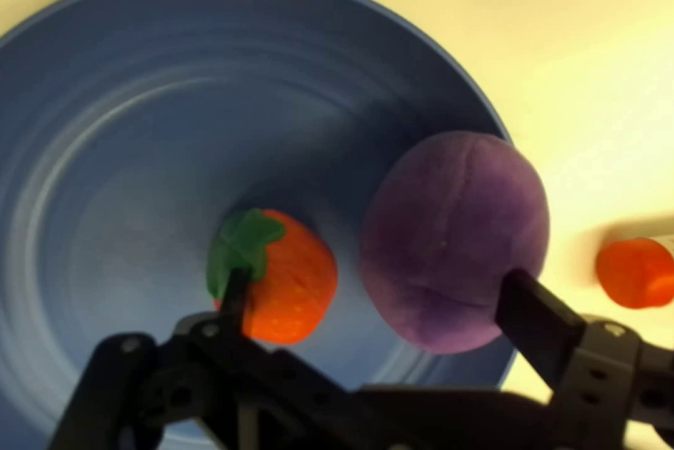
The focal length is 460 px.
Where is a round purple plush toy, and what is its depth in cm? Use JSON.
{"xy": [455, 227], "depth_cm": 15.2}
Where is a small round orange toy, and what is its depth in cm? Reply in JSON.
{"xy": [264, 244], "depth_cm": 17.4}
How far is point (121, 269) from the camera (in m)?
0.206
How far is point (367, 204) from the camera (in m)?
0.207
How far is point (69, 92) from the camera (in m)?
0.173
